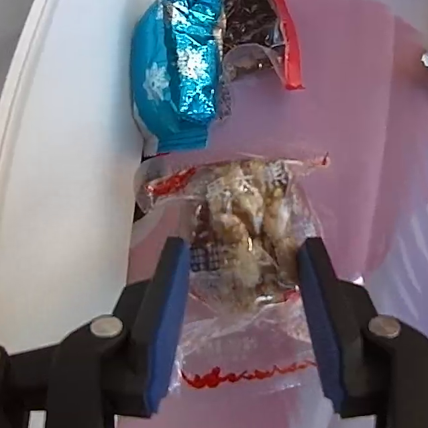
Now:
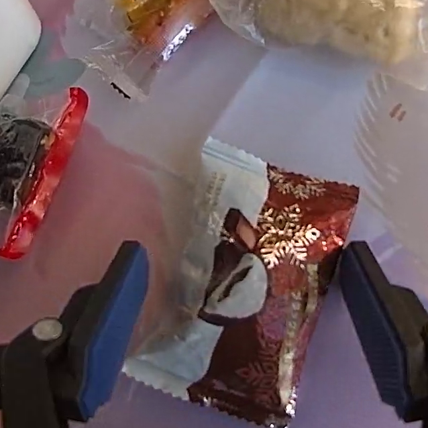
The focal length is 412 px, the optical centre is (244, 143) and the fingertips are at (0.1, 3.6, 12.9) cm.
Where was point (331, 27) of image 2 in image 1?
out of view
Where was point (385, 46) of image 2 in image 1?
out of view
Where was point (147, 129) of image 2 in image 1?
out of view
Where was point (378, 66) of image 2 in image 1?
out of view
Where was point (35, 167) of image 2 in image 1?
[279, 14]
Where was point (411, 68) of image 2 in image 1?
out of view
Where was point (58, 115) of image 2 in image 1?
out of view
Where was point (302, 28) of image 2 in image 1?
out of view
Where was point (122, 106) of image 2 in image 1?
out of view
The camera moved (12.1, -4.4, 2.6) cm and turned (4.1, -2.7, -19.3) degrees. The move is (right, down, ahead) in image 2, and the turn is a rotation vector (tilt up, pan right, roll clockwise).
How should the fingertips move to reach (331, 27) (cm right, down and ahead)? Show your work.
Same point in image 1: out of view, so can't triangulate
Depth: about 14.4 cm
Right of the camera: about 3.2 cm
Down from the camera: about -4.2 cm
Offset = (right, down, depth) - fingertips = (3.2, -4.2, 14.4) - (0.1, 3.6, 12.9) = (3.1, -7.8, 1.5) cm
If I closed now, would that point be between the fingertips? no
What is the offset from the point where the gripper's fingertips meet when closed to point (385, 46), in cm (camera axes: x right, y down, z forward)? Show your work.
Same point in image 1: out of view, so can't triangulate
Depth: about 14.0 cm
Right of the camera: about 5.1 cm
Down from the camera: about -3.5 cm
Offset = (right, down, depth) - fingertips = (5.1, -3.5, 14.0) - (0.1, 3.6, 12.9) = (5.0, -7.1, 1.1) cm
If I closed now, would that point be between the fingertips? no
